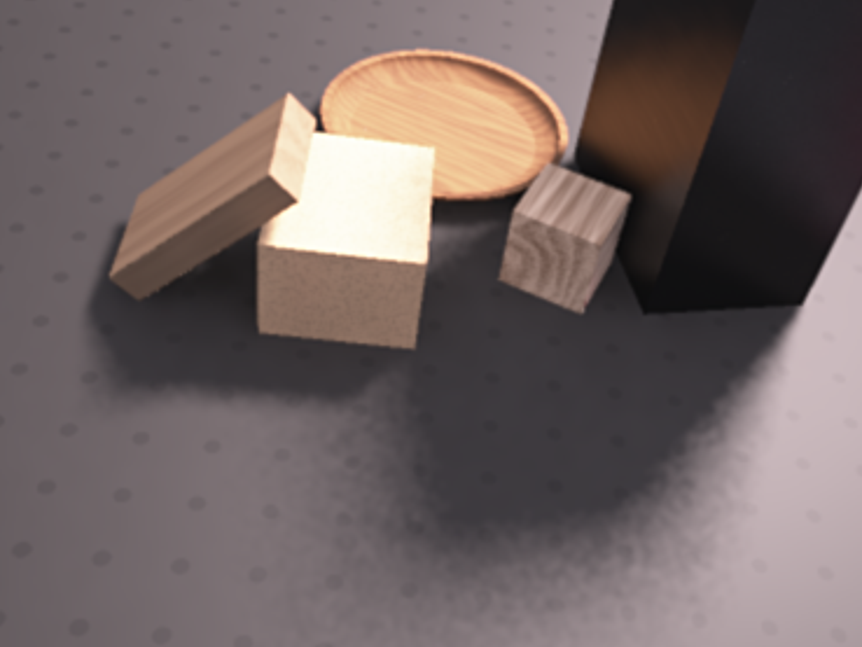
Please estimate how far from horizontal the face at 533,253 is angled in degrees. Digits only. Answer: 90
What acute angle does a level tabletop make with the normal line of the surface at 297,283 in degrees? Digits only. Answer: 0
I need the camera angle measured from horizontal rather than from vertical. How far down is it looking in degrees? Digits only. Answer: 45
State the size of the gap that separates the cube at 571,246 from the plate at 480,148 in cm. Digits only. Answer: 1.7
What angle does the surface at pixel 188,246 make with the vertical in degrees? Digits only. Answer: 0
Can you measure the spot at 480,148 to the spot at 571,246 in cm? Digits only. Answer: 12.0
